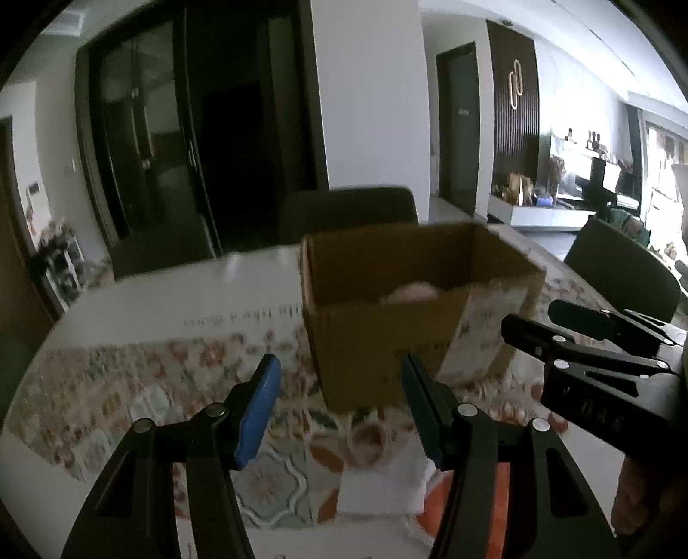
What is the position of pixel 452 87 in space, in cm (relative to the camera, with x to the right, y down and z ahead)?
(141.9, -261.7, 238.8)

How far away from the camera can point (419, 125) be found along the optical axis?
121.3 centimetres

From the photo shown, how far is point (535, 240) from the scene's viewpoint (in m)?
2.116

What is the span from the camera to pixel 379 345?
214mm

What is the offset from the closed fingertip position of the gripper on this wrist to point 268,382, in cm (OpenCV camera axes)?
(-2.9, 0.1, -3.1)

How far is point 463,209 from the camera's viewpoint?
3000mm

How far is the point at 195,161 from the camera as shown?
4.023 feet

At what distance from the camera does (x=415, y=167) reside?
1.356m

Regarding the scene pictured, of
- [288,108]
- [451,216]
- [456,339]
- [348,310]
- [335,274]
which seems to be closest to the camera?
[348,310]

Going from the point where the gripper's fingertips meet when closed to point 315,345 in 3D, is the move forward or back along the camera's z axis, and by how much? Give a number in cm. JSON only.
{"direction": "forward", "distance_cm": 7.6}

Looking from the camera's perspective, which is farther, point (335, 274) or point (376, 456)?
point (335, 274)

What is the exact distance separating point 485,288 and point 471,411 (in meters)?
0.153

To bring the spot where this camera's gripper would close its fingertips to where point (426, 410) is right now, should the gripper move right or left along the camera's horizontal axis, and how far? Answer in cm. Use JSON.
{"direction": "right", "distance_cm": 3.0}

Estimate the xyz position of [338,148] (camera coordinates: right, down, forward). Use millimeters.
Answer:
(-16, -756, 1241)

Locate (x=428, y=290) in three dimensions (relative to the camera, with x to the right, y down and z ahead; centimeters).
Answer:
(10.5, -0.2, 30.9)

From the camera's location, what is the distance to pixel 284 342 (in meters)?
0.379

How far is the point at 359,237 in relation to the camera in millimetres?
313

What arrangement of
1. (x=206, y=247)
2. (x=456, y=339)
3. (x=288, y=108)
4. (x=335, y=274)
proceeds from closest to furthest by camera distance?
(x=456, y=339) → (x=335, y=274) → (x=206, y=247) → (x=288, y=108)

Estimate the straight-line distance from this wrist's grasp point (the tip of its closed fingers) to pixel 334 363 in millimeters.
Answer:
94

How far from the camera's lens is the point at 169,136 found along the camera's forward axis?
3.643ft

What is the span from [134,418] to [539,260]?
86.4cm

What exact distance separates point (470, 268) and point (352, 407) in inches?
9.92

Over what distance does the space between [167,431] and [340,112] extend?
143.8 centimetres

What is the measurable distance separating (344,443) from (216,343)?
0.839 ft

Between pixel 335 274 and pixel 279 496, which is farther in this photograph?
pixel 335 274

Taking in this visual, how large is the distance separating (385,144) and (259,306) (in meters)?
1.216

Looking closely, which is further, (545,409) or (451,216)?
(451,216)
